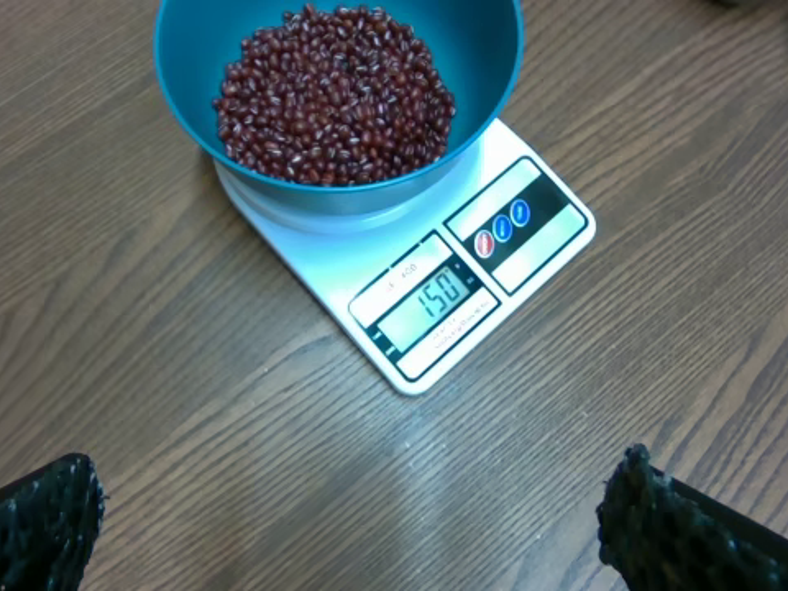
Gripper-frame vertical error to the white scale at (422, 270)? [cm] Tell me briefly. Move the gripper 4.3 centimeters down.
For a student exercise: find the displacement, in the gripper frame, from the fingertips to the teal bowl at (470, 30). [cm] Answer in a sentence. Go 5.7 centimeters to the right, 7.6 centimeters up and 24.3 centimeters forward.
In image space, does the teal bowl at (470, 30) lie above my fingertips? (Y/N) Y.
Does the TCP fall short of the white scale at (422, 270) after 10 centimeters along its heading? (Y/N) Y.
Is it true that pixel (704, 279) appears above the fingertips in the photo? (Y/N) Y.
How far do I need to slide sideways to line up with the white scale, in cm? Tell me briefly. 3.4 centimeters to the right, approximately.
